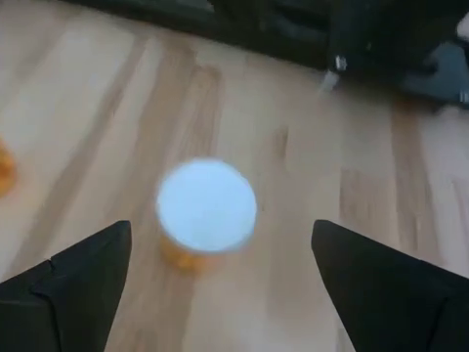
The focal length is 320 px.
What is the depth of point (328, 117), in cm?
26.3
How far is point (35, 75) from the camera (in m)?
0.247
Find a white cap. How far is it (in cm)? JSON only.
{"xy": [205, 198], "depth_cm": 13.9}
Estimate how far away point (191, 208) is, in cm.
13.6
